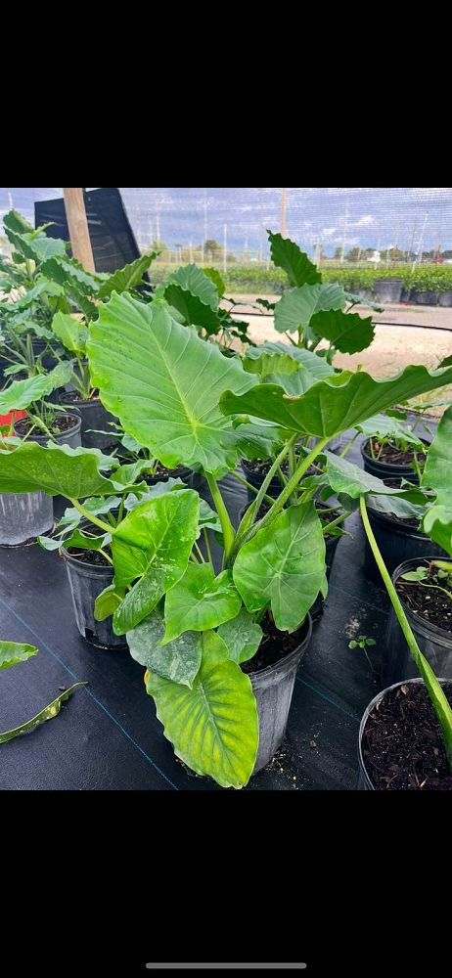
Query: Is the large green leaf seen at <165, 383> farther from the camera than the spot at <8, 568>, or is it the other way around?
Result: spot at <8, 568>
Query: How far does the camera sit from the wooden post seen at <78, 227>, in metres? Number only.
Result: 4.315
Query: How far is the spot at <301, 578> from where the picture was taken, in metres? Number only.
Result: 1.259
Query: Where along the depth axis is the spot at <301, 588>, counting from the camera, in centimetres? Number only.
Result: 125.5
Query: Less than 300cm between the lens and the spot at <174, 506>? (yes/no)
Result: yes
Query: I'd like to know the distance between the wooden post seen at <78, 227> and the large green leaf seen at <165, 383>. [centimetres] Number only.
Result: 358.6
